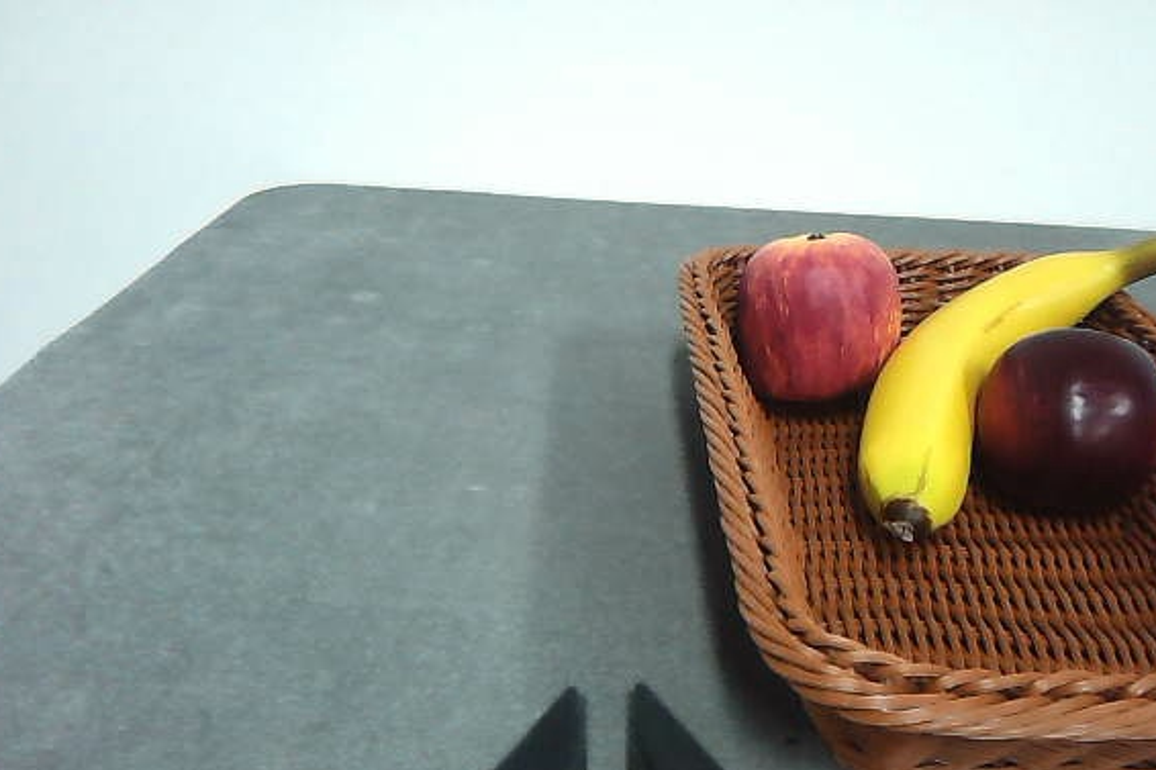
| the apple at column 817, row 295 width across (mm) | 66 |
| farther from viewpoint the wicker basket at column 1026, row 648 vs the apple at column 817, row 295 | apple |
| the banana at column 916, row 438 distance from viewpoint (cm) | 32.7 |
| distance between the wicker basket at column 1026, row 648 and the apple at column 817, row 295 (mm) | 157 |
